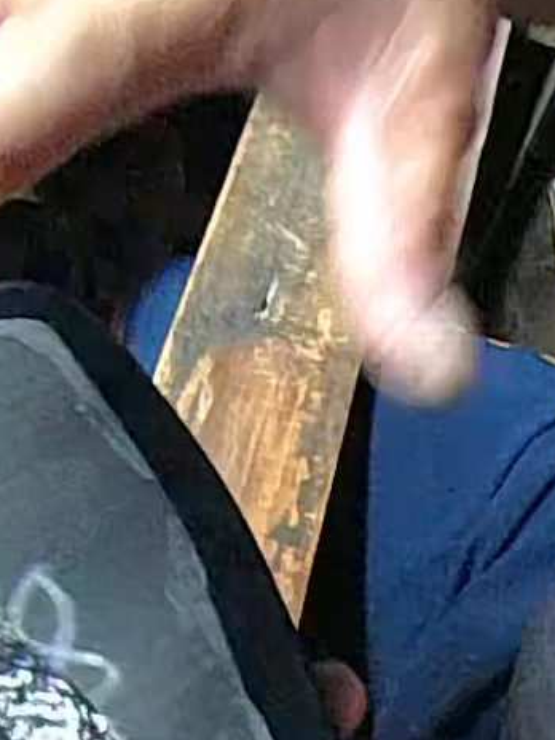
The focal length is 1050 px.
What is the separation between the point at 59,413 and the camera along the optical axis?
273mm

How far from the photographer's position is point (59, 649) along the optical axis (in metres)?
0.229

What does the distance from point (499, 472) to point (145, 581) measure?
0.260 meters

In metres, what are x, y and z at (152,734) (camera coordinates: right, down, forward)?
(-0.026, 0.075, 0.215)

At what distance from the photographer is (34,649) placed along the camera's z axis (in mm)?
229

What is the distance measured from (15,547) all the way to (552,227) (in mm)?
773

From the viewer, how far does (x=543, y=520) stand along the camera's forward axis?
449mm

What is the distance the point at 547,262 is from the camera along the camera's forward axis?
932 millimetres

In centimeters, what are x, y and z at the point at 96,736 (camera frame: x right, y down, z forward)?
(-3.8, 7.6, 21.4)

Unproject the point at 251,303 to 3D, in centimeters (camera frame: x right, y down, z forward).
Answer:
(-1.3, -3.1, 49.7)

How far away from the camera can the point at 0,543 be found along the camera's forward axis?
25.0cm

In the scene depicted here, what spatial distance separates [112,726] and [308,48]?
141 millimetres

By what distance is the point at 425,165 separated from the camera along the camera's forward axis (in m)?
0.201

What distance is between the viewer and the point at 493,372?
0.513m

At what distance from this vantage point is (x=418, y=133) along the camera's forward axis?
20.2 centimetres

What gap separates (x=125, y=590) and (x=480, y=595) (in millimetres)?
230
